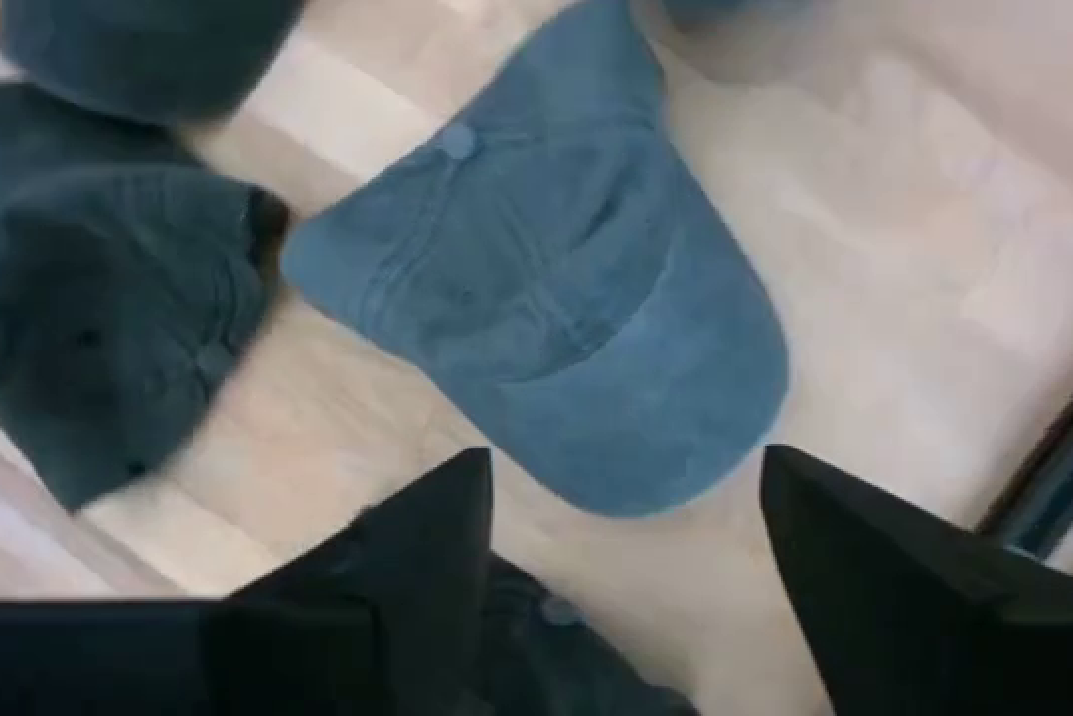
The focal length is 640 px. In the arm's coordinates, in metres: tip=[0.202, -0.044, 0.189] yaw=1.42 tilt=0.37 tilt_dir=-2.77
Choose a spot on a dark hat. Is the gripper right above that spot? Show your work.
Dark hat: at (150, 60)
Going straight down, the gripper lands at: (658, 398)
Error right in the picture ≈ -0.243 m
Error up in the picture ≈ 0.154 m
Picture right, in the arm's axes = (cos(yaw), sin(yaw)) = (cos(1.42), sin(1.42)) = (0.150, 0.989)
Picture up, in the arm's axes = (-sin(yaw), cos(yaw)) = (-0.989, 0.150)
Move = error right × picture right + error up × picture up = -0.243 × (0.150, 0.989) + 0.154 × (-0.989, 0.150) = (-0.189, -0.217) m
New position = tip + move = (0.202, -0.044) + (-0.189, -0.217) = (0.013, -0.261) m
Length of the move = √((-0.189)² + (-0.217)²) = 0.288 m
Lined up (within 0.02 m)? 0.288 ≥ 0.02, so no
